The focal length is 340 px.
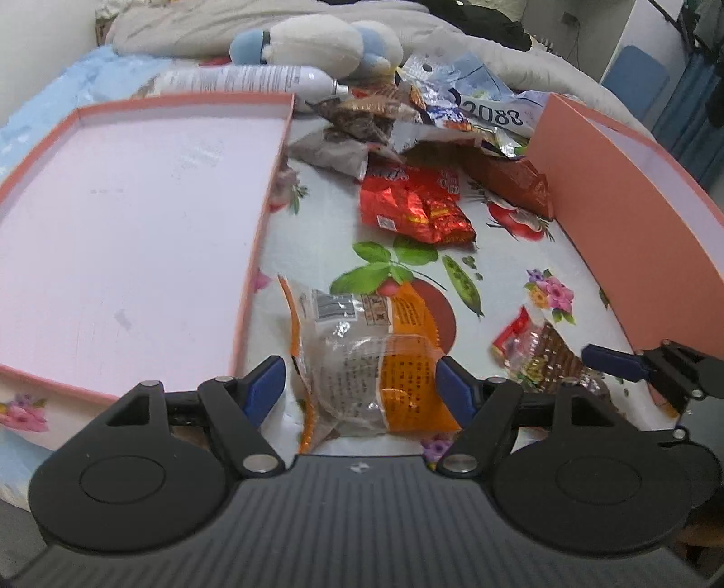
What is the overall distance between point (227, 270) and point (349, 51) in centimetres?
33.8

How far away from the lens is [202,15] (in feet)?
1.78

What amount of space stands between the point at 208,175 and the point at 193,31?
1.546ft

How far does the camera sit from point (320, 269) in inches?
9.35

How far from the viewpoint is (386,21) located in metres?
0.50

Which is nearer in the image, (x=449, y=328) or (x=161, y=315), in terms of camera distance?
(x=161, y=315)

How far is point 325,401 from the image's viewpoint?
143 mm

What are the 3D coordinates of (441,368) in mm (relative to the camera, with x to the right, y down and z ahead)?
(33, 35, 137)

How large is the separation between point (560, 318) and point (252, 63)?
0.46 meters

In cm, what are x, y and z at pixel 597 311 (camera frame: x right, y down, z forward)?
(22.3, 2.6, 26.4)

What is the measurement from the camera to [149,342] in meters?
0.18

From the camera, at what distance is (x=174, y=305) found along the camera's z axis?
0.642 ft

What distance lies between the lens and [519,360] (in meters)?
0.21

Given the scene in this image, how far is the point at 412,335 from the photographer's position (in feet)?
0.50

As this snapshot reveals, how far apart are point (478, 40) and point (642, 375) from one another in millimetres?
740

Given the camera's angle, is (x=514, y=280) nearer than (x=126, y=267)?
No
